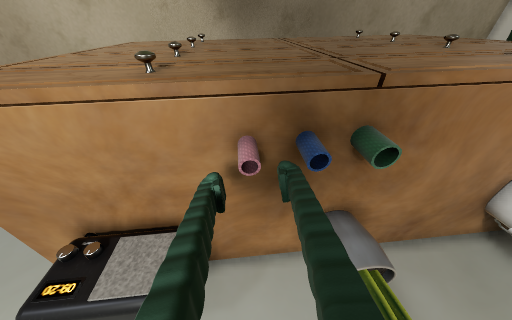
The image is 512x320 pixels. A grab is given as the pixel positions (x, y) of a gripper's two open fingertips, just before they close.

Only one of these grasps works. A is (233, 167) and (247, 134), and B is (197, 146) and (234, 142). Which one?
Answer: A

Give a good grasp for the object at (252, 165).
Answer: [[230, 156], [265, 152]]

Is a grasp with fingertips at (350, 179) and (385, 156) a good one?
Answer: No

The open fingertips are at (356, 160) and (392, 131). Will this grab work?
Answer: Yes

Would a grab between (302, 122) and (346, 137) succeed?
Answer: No

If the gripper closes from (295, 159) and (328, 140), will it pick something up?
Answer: Yes

